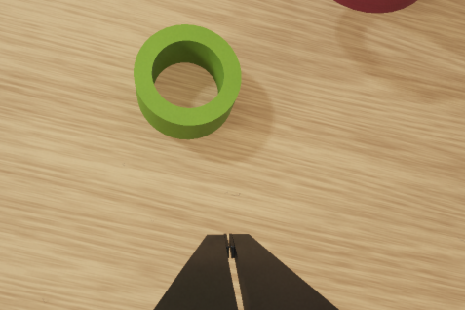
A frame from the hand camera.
Operator: The roll of tape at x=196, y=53 is on the left or the right of the end effector? Answer in a sentence.
Robot: The lateral correction needed for the roll of tape is to the left.
Operator: The surface at x=196, y=122 is to the right of the end effector, true? (yes/no)
Robot: No.
Operator: Which way in the onboard image, up or down, gets the tool pointing at the roll of tape? Answer in a sentence.
Robot: For the fingers to point right at the roll of tape, the wrist-cam view says move up.
Operator: Estimate the camera's range to the roll of tape. Roughly is fine. Answer in a sentence.
Robot: From the viewpoint of this photo, the roll of tape is 0.18 m away.
Operator: fingertips to the surface at x=80, y=79, full move in tool frame pls
Roughly is fine. Answer in a sentence.
Robot: Seen from the gripper's frame, the fingertips reach the surface at x=80, y=79 by moving 0.07 m to the left, 0.07 m up and 0.04 m forward.
Operator: How far should the end effector advance along its axis to be level with the surface at x=196, y=122? Roughly is fine. Answer in a sentence.
Robot: Counting only the direction the gripper points, the surface at x=196, y=122 is ahead of the jaw tips by 0.02 m.
